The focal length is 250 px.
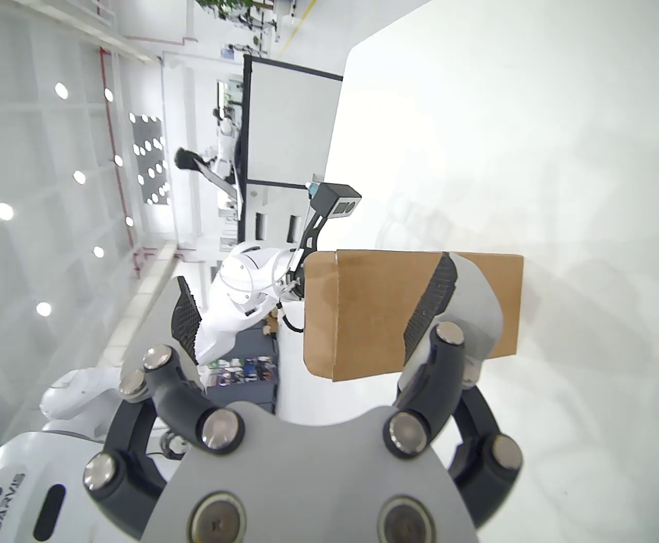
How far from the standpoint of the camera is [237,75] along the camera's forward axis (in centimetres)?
522.8

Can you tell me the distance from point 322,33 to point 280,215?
2718mm

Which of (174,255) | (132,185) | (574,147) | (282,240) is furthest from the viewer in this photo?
(174,255)

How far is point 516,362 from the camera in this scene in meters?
0.190

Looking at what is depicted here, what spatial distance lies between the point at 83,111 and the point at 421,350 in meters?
6.678

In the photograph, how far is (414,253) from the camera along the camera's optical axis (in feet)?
0.515

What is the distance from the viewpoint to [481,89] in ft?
0.740

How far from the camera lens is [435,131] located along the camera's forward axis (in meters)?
0.287

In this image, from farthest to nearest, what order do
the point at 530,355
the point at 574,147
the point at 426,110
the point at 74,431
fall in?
1. the point at 74,431
2. the point at 426,110
3. the point at 530,355
4. the point at 574,147

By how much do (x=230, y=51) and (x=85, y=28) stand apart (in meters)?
2.524

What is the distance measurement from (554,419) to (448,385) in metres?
0.178

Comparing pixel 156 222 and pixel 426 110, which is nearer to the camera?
pixel 426 110

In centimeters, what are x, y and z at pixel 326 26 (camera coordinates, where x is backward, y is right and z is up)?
(-236.3, 5.2, 238.9)

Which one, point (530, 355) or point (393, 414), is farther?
point (530, 355)

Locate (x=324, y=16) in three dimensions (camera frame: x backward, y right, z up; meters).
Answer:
(-2.437, 0.033, 2.583)

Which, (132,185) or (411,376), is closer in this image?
(411,376)

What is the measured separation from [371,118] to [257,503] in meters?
0.508

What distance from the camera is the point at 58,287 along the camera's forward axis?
364.8 centimetres

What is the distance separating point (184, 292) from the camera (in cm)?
10.7

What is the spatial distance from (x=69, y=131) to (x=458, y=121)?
611.6cm

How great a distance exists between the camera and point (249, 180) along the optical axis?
0.862 m

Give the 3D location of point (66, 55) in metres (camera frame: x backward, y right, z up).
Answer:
(-3.648, -4.331, 3.518)

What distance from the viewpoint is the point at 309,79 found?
737 millimetres
